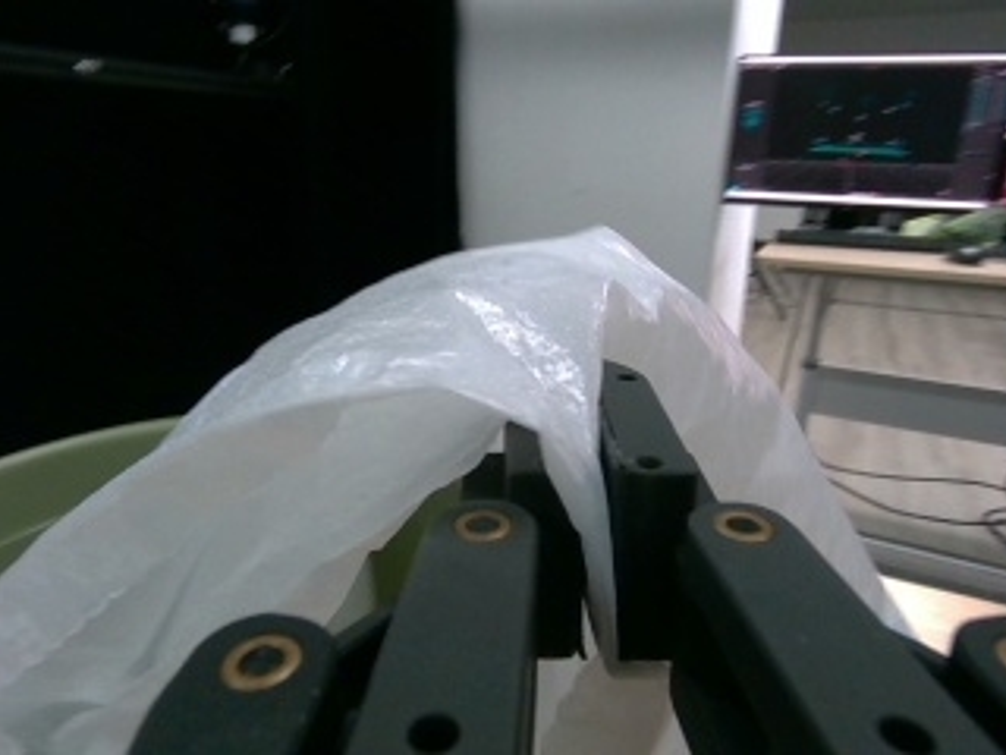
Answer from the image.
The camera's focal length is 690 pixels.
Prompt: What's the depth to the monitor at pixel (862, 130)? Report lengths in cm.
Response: 163.8 centimetres

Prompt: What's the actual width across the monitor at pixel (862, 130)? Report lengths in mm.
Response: 340 millimetres

